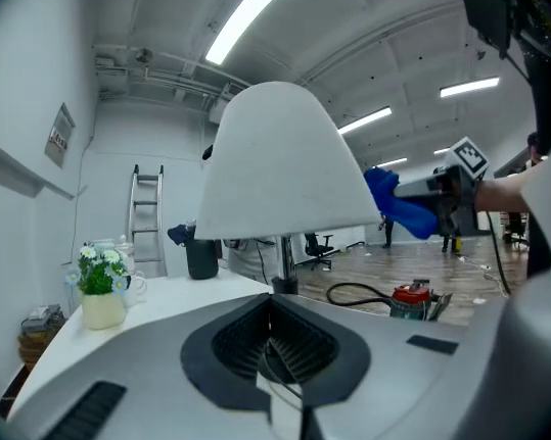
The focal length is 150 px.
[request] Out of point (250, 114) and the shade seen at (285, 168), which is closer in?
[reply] The shade seen at (285, 168).
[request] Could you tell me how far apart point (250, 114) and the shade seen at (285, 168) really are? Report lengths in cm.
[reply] 7.3 cm.
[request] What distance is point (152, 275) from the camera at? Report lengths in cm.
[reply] 167.7 cm.
